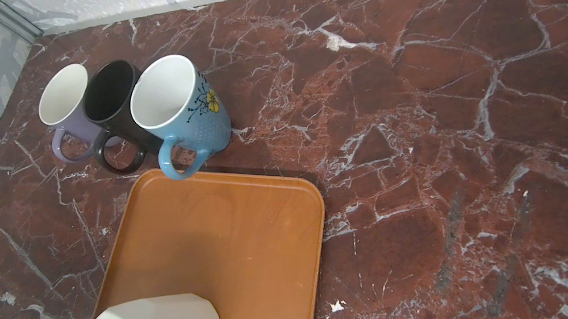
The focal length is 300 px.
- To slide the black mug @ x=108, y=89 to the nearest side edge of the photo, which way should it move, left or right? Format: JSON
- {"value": "left"}
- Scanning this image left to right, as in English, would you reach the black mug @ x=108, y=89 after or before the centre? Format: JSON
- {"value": "before"}
